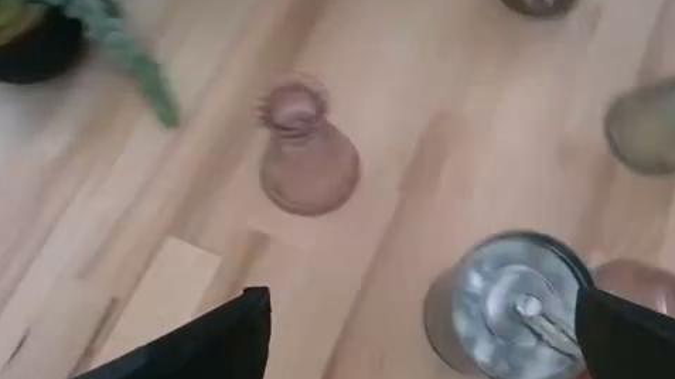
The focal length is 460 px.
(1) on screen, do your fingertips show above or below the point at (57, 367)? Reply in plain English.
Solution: In the picture, the fingertips are above the point at (57, 367).
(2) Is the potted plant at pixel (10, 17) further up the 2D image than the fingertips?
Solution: Yes.
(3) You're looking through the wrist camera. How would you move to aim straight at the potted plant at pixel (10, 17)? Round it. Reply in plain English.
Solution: 24 centimetres left and 8 centimetres up, then it's aligned.
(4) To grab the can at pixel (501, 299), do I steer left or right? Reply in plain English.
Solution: I'm going with right.
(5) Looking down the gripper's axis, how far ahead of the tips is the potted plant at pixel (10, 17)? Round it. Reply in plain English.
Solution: Looks like 20 centimetres.
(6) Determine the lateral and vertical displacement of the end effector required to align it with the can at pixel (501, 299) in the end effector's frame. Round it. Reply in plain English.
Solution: In gripper coordinates, pointing the fingers straight at the can at pixel (501, 299) calls for a shift of 5 centimetres right and 5 centimetres down.
